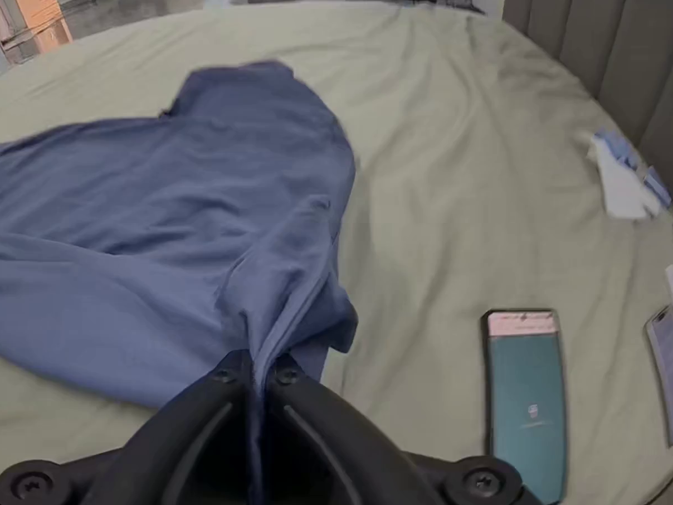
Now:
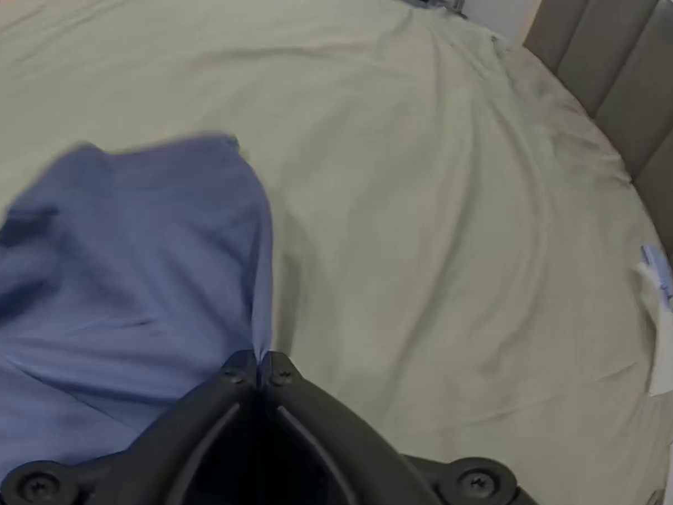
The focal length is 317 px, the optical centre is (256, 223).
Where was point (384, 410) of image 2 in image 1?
[368, 173]
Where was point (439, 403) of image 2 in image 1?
[400, 173]
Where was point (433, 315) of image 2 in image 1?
[391, 142]
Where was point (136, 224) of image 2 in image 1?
[244, 112]
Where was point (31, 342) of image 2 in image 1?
[198, 154]
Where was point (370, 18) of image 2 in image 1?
[364, 20]
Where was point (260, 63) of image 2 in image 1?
[292, 55]
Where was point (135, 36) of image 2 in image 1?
[211, 49]
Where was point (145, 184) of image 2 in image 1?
[245, 101]
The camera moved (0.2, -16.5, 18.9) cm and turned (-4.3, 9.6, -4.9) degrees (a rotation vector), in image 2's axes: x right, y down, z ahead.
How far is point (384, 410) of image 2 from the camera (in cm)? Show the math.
Same point in image 1: (368, 173)
Lens distortion: too large to triangulate
Depth by eye ~ 13.7 cm
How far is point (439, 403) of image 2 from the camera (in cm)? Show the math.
Same point in image 1: (400, 173)
Lens distortion: too large to triangulate
Depth by eye ~ 13.8 cm
